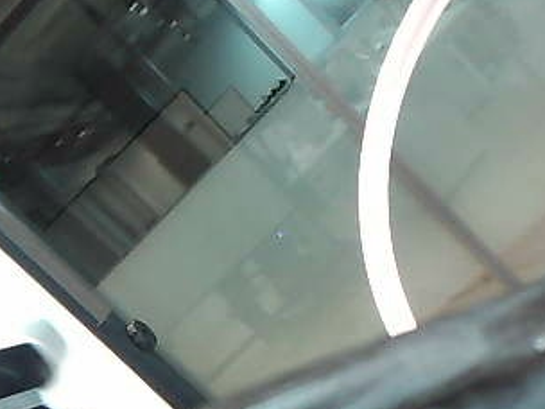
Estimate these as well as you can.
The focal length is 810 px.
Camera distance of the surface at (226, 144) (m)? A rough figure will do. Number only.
3.1
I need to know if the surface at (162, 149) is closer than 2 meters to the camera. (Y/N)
N
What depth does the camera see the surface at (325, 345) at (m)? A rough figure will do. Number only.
2.9
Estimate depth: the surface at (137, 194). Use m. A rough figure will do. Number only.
3.1
